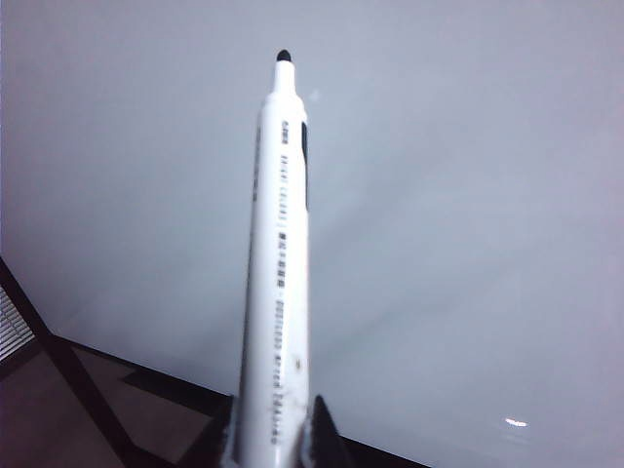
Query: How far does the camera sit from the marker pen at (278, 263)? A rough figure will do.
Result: 10 cm.
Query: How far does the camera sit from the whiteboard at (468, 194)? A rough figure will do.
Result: 31 cm.
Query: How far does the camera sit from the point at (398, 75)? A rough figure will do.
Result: 28 cm.
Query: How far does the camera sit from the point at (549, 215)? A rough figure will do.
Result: 29 cm.
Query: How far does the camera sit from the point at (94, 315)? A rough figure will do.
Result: 79 cm.
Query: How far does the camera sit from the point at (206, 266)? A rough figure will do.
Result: 53 cm.
